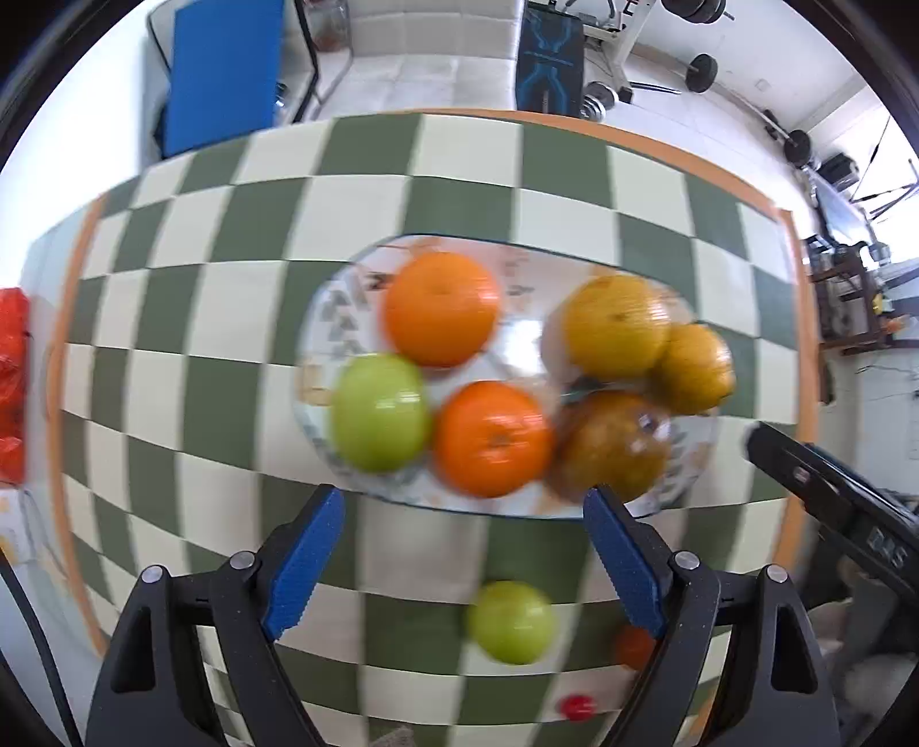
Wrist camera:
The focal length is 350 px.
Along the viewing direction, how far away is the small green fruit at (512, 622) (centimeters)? 17.1 centimeters.
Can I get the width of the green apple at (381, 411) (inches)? 2.0 inches.
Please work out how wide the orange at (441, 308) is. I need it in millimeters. 60 millimeters.
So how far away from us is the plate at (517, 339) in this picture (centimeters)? 21.6 centimeters.
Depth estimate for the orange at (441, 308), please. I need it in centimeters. 16.4 centimeters.
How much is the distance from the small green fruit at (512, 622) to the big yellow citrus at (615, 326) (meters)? 0.173 meters.
